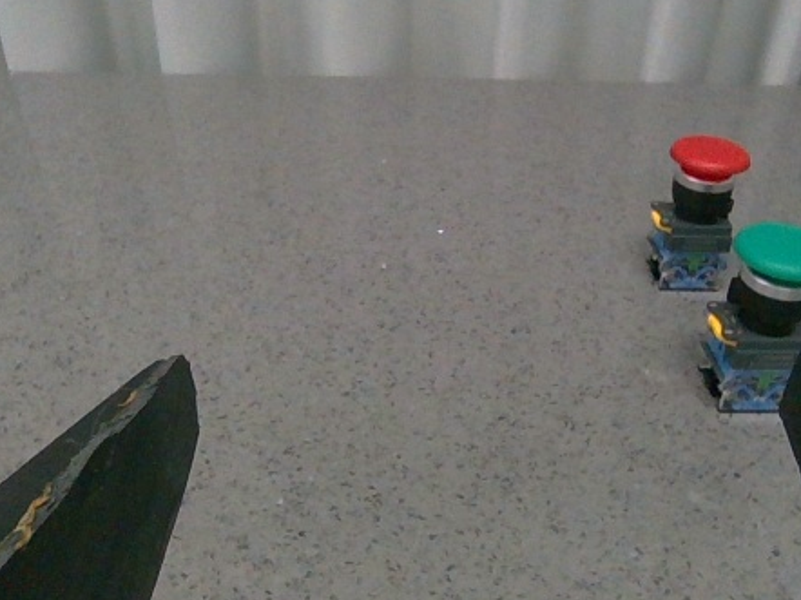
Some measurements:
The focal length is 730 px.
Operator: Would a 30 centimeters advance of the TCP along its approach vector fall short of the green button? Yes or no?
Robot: no
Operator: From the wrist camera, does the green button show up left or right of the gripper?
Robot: right
